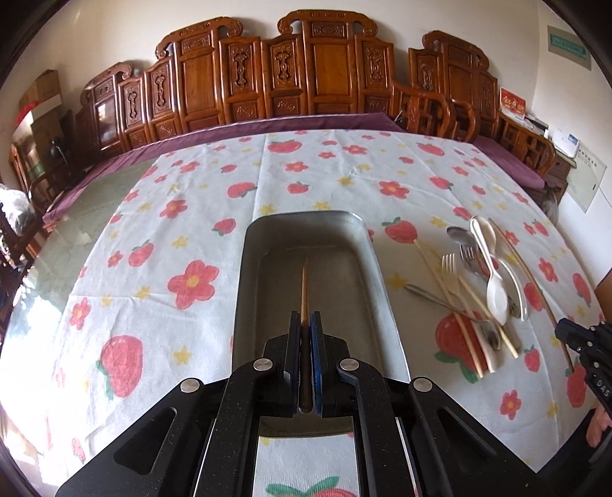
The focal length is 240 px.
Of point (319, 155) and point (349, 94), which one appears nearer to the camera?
point (319, 155)

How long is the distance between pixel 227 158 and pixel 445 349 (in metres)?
0.54

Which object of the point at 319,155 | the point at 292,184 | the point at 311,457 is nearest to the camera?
the point at 311,457

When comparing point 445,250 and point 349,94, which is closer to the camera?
point 445,250

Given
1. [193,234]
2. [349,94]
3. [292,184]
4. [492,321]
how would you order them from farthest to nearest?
[349,94]
[292,184]
[193,234]
[492,321]

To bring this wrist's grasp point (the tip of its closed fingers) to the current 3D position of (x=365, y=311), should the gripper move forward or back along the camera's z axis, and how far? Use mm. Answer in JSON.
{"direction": "forward", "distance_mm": 100}

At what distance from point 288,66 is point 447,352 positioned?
131.8cm

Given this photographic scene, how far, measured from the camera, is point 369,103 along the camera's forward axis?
1.03 metres

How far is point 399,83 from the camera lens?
878 mm

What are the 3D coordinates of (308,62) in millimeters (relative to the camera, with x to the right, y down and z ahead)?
(13, -1014, 893)

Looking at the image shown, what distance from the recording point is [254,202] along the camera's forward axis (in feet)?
1.18

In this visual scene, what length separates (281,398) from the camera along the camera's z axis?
62mm

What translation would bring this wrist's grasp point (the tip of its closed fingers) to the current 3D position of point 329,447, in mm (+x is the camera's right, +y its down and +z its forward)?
(20, 119, 17)

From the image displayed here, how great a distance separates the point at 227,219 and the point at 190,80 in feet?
3.89

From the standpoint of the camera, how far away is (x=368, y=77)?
93.7 centimetres

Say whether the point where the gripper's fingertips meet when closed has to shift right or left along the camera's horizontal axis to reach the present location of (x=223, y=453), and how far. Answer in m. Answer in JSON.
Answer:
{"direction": "left", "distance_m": 0.018}

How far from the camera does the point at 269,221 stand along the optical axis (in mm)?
251

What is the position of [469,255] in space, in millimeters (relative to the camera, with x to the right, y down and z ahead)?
(224, -6, 267)

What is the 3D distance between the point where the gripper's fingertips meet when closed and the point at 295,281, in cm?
12.8

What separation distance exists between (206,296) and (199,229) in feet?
0.41

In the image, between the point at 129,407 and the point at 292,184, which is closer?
the point at 129,407

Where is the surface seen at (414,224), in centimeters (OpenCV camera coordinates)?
(15.9, -5.1, 31.5)

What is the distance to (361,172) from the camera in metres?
0.41

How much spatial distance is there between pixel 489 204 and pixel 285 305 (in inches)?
17.20

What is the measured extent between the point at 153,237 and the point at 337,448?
373 mm

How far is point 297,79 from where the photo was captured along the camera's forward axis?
0.95 meters

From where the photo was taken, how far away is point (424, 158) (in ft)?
1.55
